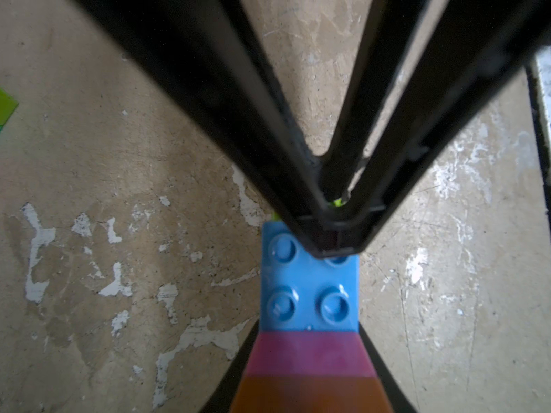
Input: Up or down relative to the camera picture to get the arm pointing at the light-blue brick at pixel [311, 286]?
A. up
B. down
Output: A
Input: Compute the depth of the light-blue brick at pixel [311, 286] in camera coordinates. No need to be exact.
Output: 3 inches
